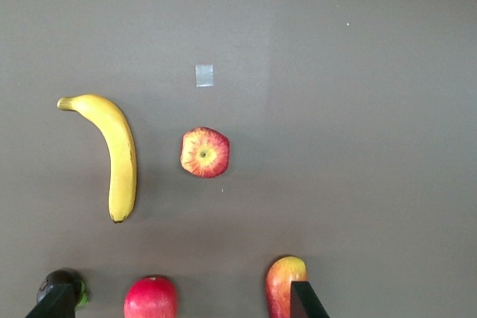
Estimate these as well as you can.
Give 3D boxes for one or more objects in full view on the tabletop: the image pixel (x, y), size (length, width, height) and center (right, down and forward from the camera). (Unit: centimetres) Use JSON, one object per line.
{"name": "yellow banana", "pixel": [102, 112], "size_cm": [18.4, 7.8, 3.6], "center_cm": [-17.7, -1.0, 50.0]}

